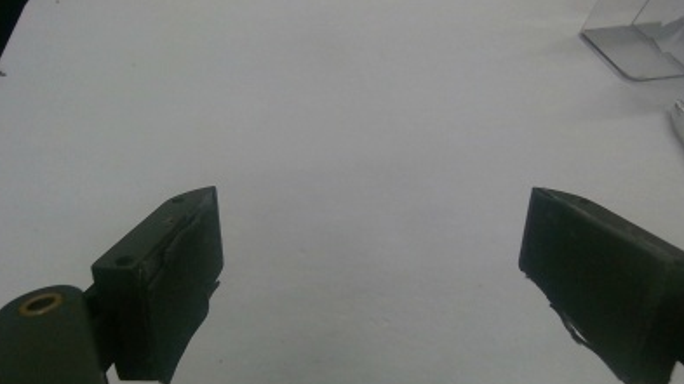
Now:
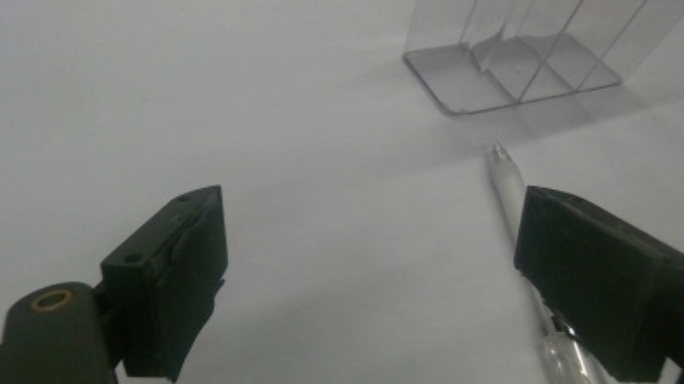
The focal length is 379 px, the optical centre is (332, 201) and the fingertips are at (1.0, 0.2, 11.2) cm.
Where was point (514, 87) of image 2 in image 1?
out of view
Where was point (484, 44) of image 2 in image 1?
[674, 24]
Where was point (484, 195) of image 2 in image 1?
[668, 142]
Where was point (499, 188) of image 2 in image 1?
out of view
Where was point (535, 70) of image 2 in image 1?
out of view
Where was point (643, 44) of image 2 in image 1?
out of view
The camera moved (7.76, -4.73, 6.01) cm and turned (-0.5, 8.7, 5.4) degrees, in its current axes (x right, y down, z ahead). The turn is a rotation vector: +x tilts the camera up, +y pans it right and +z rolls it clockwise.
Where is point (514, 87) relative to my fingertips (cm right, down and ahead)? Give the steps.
Same point in image 1: out of view, so can't triangulate
Depth ≈ 19.2 cm
Right of the camera = (x − centre x) × depth / focal length = (514 − 332) × 19.2 / 379 = 9.2 cm
Down from the camera = (y − centre y) × depth / focal length = (87 − 201) × 19.2 / 379 = -5.8 cm
From the fingertips = (right, down, depth) − fingertips = (9.2, -5.8, 19.2) − (1.0, 0.2, 11.2) = (8.2, -6.0, 8.0) cm
Between the fingers? no
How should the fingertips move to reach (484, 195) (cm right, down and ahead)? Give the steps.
Same point in image 1: (668, 142)
Lens distortion: small
Without the rotation = (668, 142) rotated by (0.5, -8.7, -5.4) degrees = (571, 120)
Parallax in x = 571 − 484 = 87 px
Pixels from centre = 571 − 332 = 239 px
Depth = (focal length × move right − pixels from centre × move ahead) / parallax = (379 × 7.76 − 239 × 6.01) / 87 = (2941.04 − 1436.39) / 87 = 1504.65 / 87 = 17.3 cm
Right of the camera = (x − centre x) × depth / focal length = (484 − 332) × 17.3 / 379 = 6.9 cm
Down from the camera = (y − centre y) × depth / focal length = (195 − 201) × 17.3 / 379 = -0.3 cm
From the fingertips = (right, down, depth) − fingertips = (6.9, -0.3, 17.3) − (1.0, 0.2, 11.2) = (5.9, -0.5, 6.1) cm
Between the fingers? no
